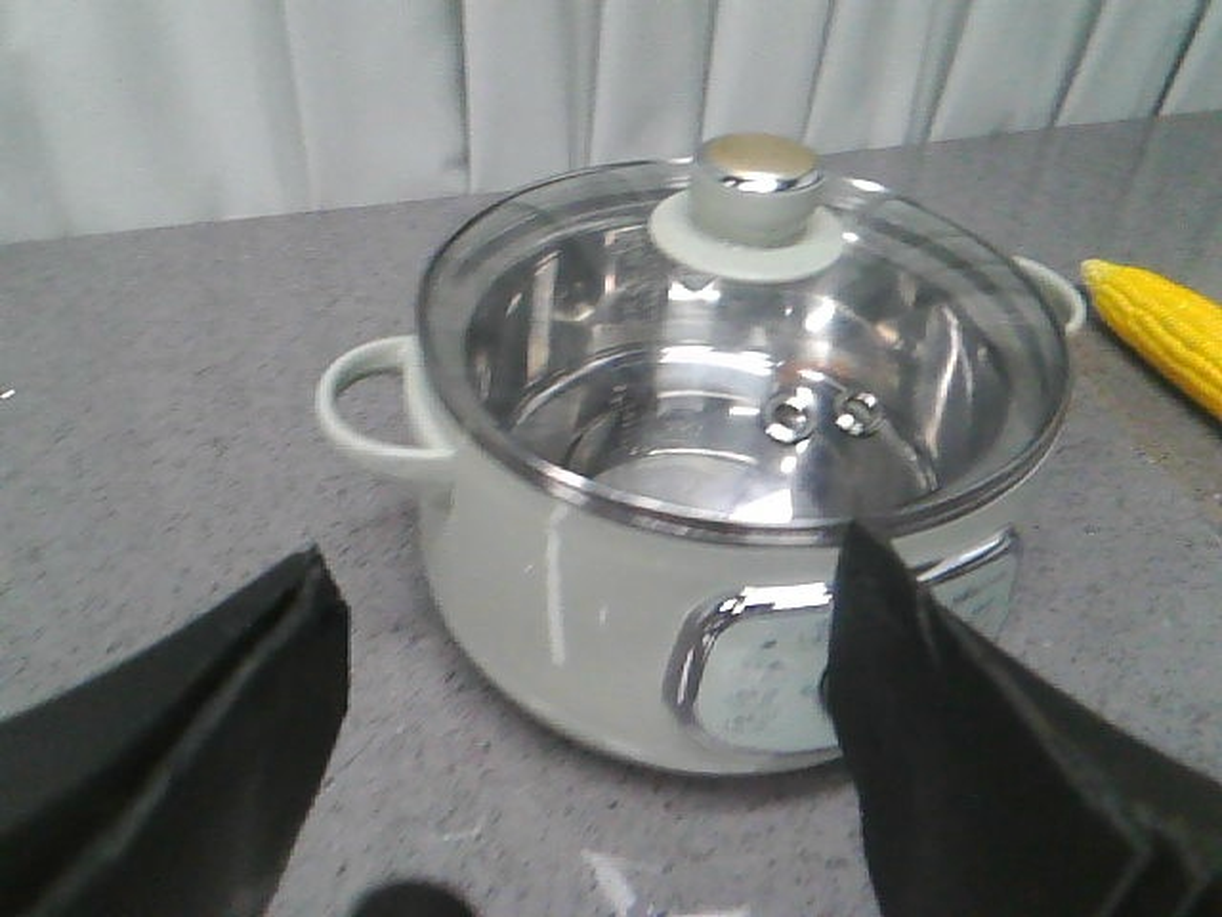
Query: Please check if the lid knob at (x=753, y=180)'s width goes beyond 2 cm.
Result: Yes
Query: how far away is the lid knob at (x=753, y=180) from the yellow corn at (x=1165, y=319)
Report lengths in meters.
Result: I get 0.361 m.
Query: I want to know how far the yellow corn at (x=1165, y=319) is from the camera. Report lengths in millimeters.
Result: 541 mm.
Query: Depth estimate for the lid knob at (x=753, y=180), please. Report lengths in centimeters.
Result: The lid knob at (x=753, y=180) sits about 30.3 cm away.
